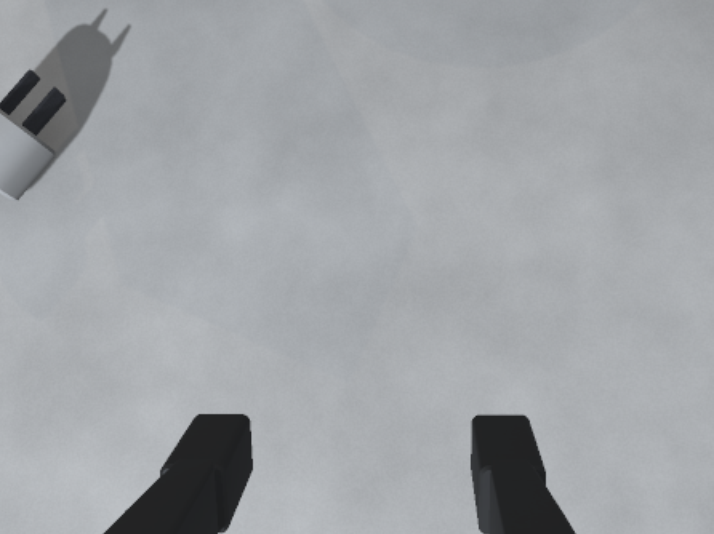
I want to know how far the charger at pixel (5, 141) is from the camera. 29.6cm
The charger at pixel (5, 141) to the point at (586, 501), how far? 23.8cm
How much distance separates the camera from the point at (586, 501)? 26.4cm
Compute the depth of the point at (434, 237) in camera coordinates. 29.4cm
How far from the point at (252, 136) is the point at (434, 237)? 8.1cm
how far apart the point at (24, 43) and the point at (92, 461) 17.1cm
